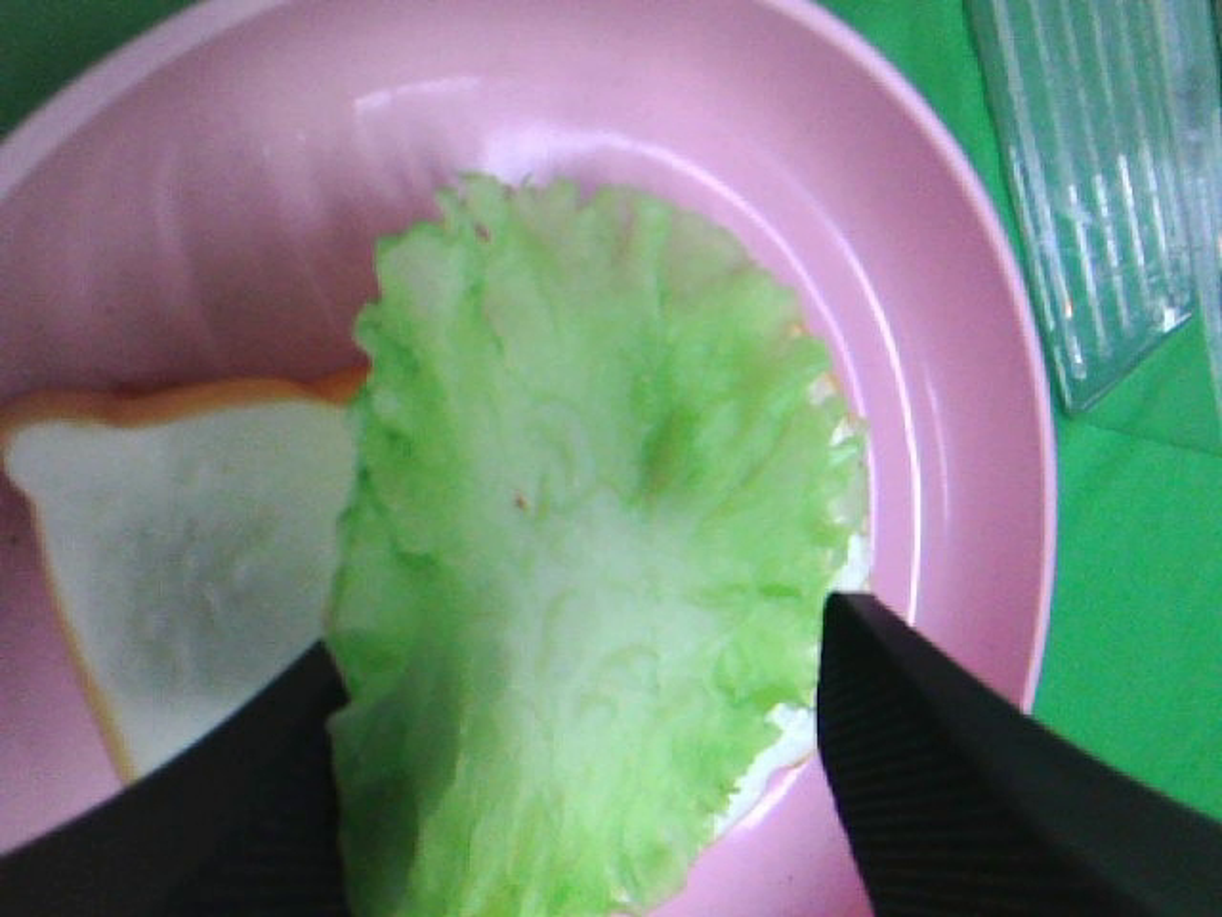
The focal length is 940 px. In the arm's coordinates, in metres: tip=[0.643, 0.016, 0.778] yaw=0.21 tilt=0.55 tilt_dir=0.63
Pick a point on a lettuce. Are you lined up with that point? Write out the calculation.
Lettuce: pixel (604, 514)
Spot straight below the gripper: (548, 623)
Offset right in the image ≈ 0.010 m
Offset up in the image ≈ 0.014 m
Image right, in the arm's axes = (cos(yaw), sin(yaw)) = (cos(0.21), sin(0.21)) = (0.978, 0.208)
Image up, in the arm's axes = (-sin(yaw), cos(yaw)) = (-0.208, 0.978)
Move = offset right × image right + offset up × image up = 0.010 × (0.978, 0.208) + 0.014 × (-0.208, 0.978) = (0.007, 0.016) m
New position = tip + move = (0.643, 0.016) + (0.007, 0.016) = (0.650, 0.032) m
Distance to move = √(0.007² + 0.016²) = 0.017 m
Lined up (within 0.02 m)? 0.017 < 0.02, so yes
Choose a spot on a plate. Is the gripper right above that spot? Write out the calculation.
Plate: pixel (197, 199)
Spot straight below the gripper: (548, 623)
Offset right in the image ≈ -0.041 m
Offset up in the image ≈ 0.057 m
Image right, in the arm's axes = (cos(yaw), sin(yaw)) = (cos(0.21), sin(0.21)) = (0.978, 0.208)
Image up, in the arm's axes = (-sin(yaw), cos(yaw)) = (-0.208, 0.978)
Move = offset right × image right + offset up × image up = -0.041 × (0.978, 0.208) + 0.057 × (-0.208, 0.978) = (-0.052, 0.047) m
New position = tip + move = (0.643, 0.016) + (-0.052, 0.047) = (0.591, 0.063) m
Distance to move = √((-0.052)² + 0.047²) = 0.070 m
Lined up (within 0.02 m)? 0.070 ≥ 0.02, so no
